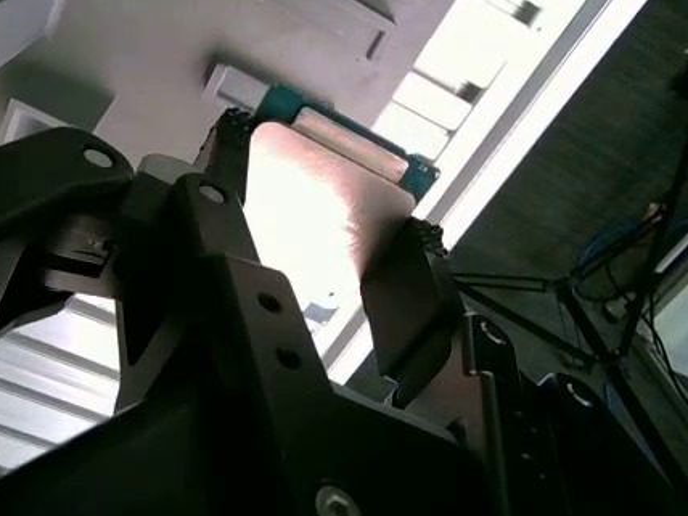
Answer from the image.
In the real scene, the cpu seen at x=317, y=222 and the surface at x=105, y=360 are separated by 26.4 cm, point to point.
The 3D distance between the surface at x=544, y=169 and the surface at x=158, y=478 comes to 128.1 cm.
For the cpu seen at x=317, y=222 versus the surface at x=158, y=478, closer to the camera is the surface at x=158, y=478.
The surface at x=293, y=402 appears at a camera distance of 7.2 cm.
Checking the surface at x=270, y=352 against the surface at x=544, y=169, the farther from the camera turns out to be the surface at x=544, y=169.
